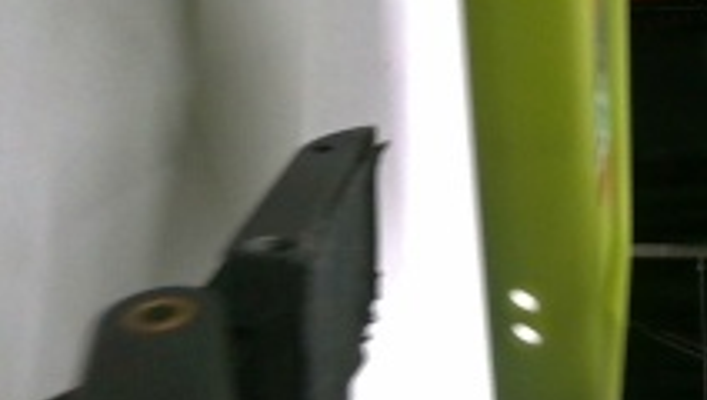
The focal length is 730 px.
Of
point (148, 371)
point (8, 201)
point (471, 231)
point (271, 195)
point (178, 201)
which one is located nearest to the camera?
point (148, 371)

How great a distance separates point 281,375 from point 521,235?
0.03 meters

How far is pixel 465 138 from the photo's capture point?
0.787 feet

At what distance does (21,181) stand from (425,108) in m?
0.13

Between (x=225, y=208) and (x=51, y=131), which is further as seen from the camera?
(x=225, y=208)

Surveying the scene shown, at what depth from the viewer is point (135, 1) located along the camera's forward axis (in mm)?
128

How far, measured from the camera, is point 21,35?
0.365 ft

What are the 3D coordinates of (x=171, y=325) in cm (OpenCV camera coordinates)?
(-1.4, 1.0, 6.4)

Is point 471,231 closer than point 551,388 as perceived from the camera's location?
No

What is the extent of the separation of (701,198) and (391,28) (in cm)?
179.3

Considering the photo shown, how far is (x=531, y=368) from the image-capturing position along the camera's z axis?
3.50 inches

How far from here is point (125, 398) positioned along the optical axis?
57mm

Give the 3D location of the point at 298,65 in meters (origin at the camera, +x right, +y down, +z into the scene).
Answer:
(-0.012, -0.031, 0.166)

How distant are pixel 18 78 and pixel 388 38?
10.8cm

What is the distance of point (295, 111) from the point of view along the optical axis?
16.4 centimetres

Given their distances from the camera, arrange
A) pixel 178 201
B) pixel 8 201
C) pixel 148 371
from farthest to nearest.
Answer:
1. pixel 178 201
2. pixel 8 201
3. pixel 148 371

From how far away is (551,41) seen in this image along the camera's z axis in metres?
0.07

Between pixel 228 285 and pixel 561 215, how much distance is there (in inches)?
1.28

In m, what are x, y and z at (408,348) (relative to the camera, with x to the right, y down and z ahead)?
(0.016, 0.041, 0.208)

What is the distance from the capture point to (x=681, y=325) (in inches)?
75.28

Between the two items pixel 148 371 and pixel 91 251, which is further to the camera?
pixel 91 251

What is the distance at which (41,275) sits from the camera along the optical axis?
0.12m
